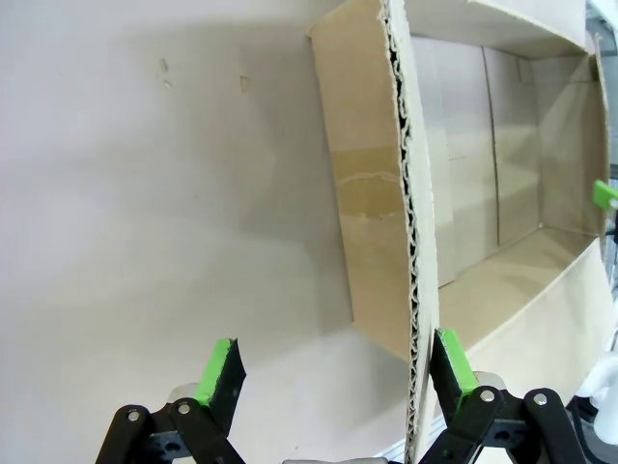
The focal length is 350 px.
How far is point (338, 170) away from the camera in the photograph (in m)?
0.256

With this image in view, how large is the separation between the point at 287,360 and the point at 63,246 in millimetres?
195

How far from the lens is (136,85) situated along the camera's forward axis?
0.194 m

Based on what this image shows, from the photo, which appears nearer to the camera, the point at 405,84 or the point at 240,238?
the point at 405,84

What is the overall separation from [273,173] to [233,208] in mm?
39

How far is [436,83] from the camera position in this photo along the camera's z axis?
301 mm

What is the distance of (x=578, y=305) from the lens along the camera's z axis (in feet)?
1.010

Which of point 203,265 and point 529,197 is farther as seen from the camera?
point 529,197

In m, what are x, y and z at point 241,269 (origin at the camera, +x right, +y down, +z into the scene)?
(-0.049, 0.023, 0.250)

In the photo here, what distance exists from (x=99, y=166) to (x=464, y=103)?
33.9 centimetres

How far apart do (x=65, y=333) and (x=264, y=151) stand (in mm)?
194

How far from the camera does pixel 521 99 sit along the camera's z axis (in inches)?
14.61

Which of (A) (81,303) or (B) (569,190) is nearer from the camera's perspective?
(A) (81,303)

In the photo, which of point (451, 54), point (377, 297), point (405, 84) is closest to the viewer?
point (405, 84)

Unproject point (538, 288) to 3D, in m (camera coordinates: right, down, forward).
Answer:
(0.217, 0.049, 0.281)

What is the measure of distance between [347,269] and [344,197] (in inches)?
2.53

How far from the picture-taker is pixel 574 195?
377mm

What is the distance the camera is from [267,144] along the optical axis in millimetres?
243

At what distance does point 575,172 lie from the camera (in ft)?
1.200

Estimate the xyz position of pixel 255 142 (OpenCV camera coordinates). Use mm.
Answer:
(-38, -66, 238)

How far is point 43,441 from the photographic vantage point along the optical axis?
0.192m

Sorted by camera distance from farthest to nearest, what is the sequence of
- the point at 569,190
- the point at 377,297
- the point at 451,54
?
the point at 569,190 > the point at 451,54 > the point at 377,297

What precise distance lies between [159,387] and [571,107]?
1.791 feet
